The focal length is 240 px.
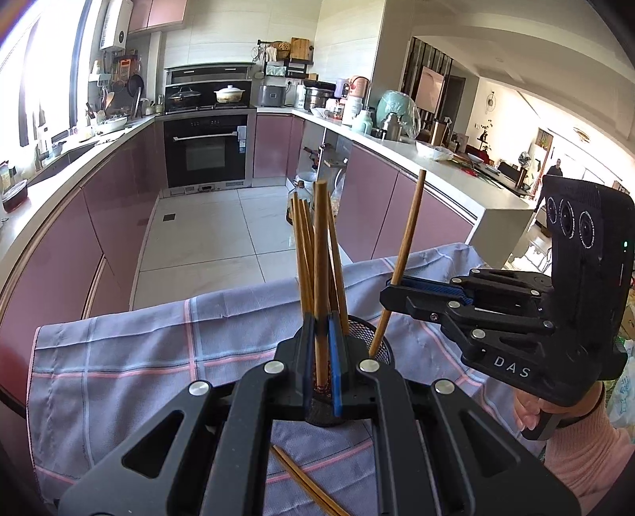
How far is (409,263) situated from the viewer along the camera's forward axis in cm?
45.5

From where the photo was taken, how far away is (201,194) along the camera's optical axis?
2.06 metres

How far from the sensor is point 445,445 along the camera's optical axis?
1.82 inches

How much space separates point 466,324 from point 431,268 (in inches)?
14.87

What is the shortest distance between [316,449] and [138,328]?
265 mm

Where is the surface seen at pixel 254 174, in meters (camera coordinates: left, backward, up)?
(0.619, -2.206, 0.791)

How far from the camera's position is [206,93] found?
1718 mm

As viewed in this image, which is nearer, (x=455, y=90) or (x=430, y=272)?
(x=430, y=272)

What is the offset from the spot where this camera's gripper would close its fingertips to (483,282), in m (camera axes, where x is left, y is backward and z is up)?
(-0.119, -0.016, 0.016)

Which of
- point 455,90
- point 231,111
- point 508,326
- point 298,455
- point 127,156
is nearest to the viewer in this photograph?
point 508,326

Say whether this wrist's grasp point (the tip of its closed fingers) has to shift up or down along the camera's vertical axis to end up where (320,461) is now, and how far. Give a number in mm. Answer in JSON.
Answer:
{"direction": "down", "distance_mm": 174}

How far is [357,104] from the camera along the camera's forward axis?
144.6cm

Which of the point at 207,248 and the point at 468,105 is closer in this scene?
the point at 207,248

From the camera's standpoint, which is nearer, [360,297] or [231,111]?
[360,297]

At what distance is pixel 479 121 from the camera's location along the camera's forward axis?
336.4cm

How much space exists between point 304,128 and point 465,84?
11.661ft

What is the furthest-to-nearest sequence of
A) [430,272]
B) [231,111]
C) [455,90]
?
1. [455,90]
2. [231,111]
3. [430,272]

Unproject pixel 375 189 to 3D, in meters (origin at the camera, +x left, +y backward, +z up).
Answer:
(-0.269, -1.116, 0.320)

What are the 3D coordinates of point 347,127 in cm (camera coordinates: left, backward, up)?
(-16.9, -131.5, 77.0)

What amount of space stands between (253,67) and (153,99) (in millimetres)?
1062

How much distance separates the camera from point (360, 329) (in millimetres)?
222

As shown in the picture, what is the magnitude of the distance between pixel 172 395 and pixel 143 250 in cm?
154.7

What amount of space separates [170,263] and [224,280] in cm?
40.5

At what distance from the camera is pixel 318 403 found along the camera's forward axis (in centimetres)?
18.3

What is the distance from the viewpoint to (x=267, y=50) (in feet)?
5.87

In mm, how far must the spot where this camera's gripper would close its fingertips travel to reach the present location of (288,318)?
200

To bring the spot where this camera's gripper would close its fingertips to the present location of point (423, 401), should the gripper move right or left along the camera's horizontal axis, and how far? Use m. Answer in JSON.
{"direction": "right", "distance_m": 0.036}
